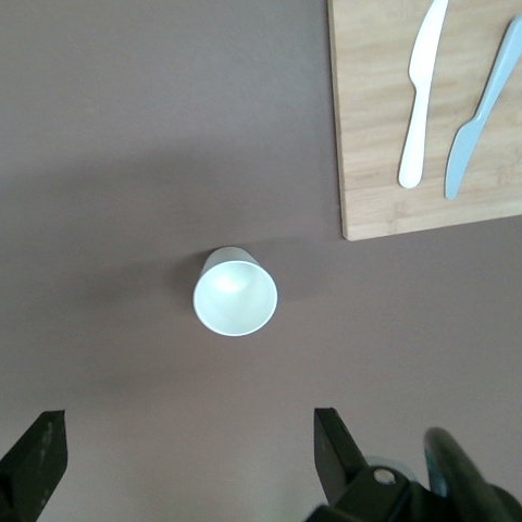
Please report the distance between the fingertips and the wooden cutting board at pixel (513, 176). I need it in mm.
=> around 441 millimeters
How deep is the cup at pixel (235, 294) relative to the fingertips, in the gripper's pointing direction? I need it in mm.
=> around 304 millimeters
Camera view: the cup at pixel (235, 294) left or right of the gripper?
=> right
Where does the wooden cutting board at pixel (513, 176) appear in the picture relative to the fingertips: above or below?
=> above
